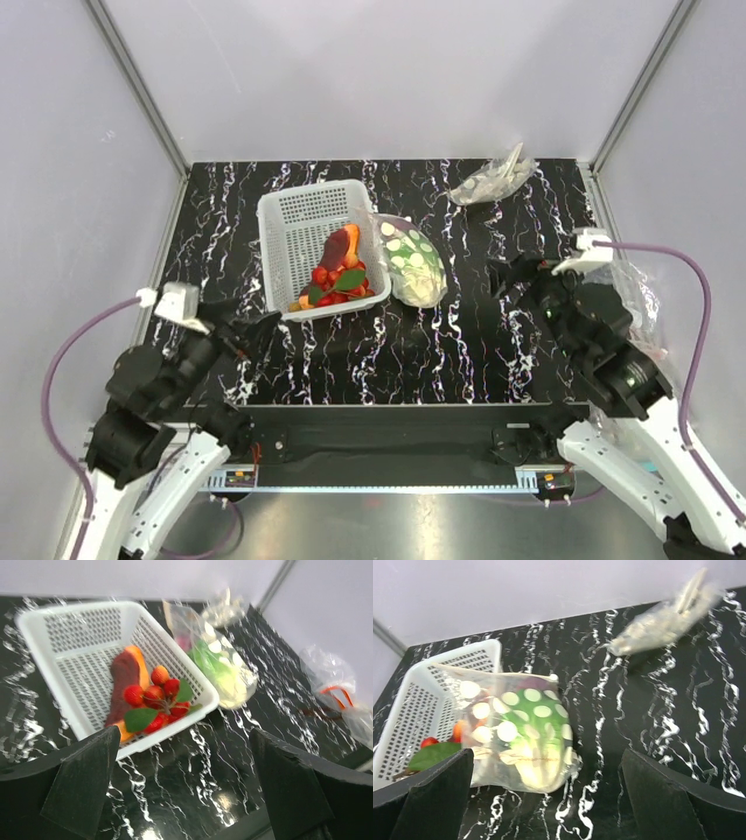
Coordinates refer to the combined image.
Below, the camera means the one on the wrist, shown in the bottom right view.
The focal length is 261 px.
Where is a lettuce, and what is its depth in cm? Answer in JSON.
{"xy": [534, 752], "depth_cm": 38.8}
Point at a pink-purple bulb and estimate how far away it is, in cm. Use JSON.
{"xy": [531, 683], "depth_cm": 47.5}
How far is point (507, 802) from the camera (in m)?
0.485
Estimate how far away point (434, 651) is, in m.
0.857
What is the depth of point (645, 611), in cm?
62.8
